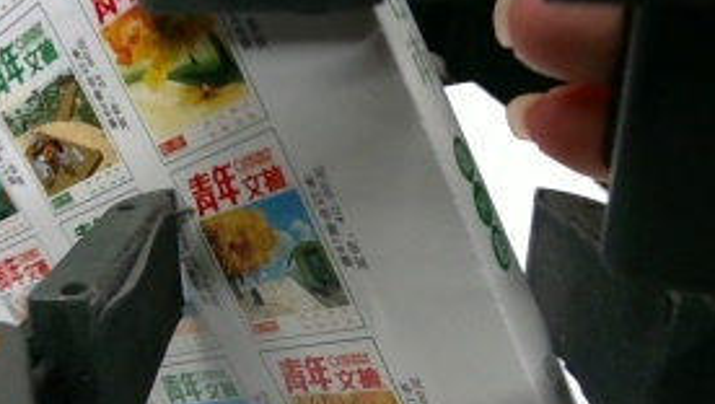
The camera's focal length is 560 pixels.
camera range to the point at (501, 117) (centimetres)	57
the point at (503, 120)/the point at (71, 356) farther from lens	point at (503, 120)
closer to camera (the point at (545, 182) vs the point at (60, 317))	point at (60, 317)
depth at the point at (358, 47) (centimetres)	9
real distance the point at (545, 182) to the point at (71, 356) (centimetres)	47
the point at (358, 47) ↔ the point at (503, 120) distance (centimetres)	50
